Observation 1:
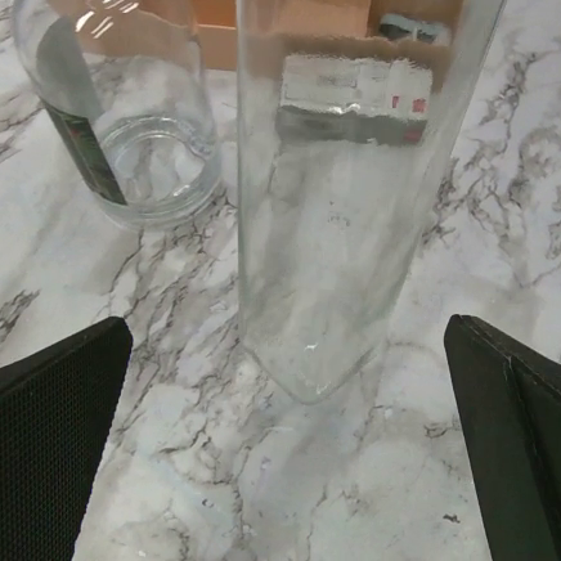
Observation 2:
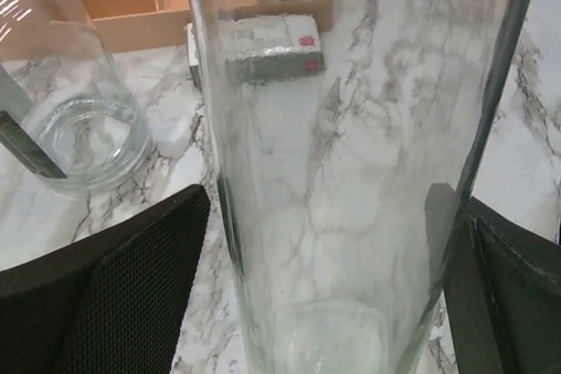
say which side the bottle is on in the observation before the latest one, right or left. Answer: left
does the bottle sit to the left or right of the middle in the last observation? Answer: left
